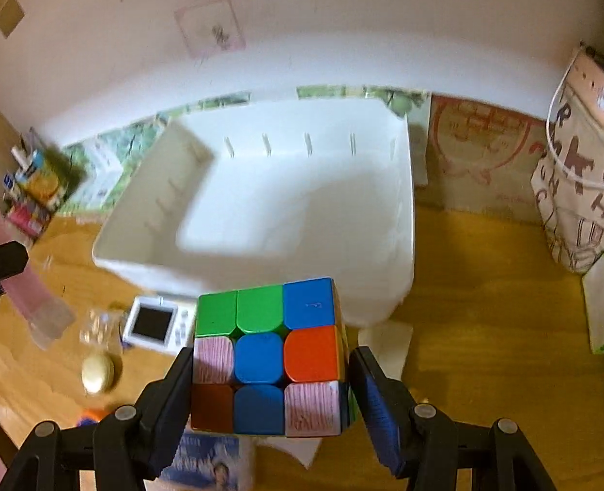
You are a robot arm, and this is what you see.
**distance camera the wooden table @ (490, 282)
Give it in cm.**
26.3 centimetres

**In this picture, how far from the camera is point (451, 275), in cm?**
27.6 centimetres

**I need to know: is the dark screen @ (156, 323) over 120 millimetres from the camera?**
Yes

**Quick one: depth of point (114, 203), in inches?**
17.5 inches

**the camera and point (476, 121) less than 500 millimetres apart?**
Yes

